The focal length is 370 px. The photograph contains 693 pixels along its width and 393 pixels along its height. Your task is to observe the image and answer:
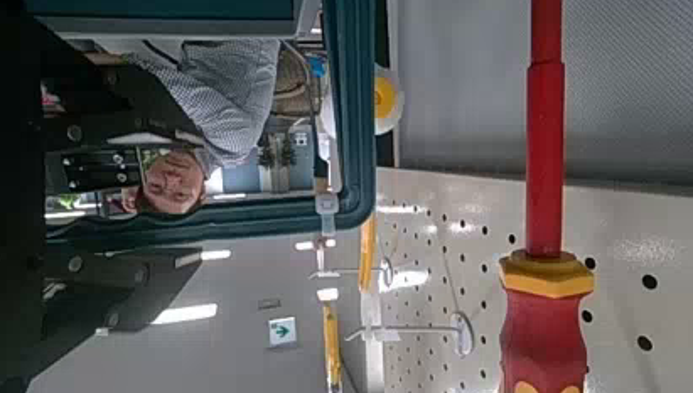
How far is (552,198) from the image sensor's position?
0.100m

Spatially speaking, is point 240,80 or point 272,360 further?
point 272,360

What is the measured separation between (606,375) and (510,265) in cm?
13.2

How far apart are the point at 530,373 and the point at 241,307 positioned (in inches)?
136.22

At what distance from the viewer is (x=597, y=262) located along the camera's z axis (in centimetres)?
18.1

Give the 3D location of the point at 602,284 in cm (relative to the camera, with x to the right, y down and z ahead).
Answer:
(12.8, 4.4, 17.9)

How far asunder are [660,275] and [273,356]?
323.4cm

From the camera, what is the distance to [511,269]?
10.4 cm

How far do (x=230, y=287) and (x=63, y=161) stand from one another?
11.197ft

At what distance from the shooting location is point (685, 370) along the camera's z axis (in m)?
0.146

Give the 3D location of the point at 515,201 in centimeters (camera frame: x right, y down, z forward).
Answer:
(11.0, 0.3, 23.5)

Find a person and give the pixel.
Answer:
[199, 120]

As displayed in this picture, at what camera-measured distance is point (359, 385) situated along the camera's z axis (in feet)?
8.287

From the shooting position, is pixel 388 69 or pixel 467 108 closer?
pixel 388 69

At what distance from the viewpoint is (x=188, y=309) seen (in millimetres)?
3210

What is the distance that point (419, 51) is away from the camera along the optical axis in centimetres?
41.4

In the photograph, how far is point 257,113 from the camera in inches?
47.32

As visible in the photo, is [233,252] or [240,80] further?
[233,252]
